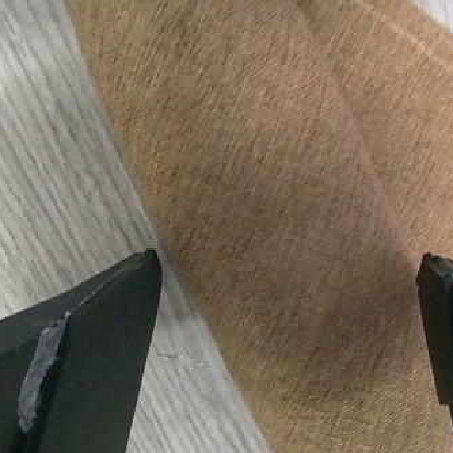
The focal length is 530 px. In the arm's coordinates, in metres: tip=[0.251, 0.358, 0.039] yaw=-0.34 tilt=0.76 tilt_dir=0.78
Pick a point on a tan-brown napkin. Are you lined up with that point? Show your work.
Tan-brown napkin: at (315, 134)
Going straight down, the gripper lands at: (290, 269)
Error right in the picture ≈ 0.007 m
Error up in the picture ≈ 0.037 m
Picture right, in the arm's axes = (cos(yaw), sin(yaw)) = (cos(-0.34), sin(-0.34)) = (0.943, -0.333)
Picture up, in the arm's axes = (-sin(yaw), cos(yaw)) = (0.333, 0.943)
Move = error right · picture right + error up · picture up = 0.007 · (0.943, -0.333) + 0.037 · (0.333, 0.943) = (0.019, 0.033) m
Goal = tip + move = (0.251, 0.358) + (0.019, 0.033) = (0.270, 0.391) m
Length of the move = √(0.019² + 0.033²) = 0.038 m
Lined up (within 0.02 m)? 0.038 ≥ 0.02, so no
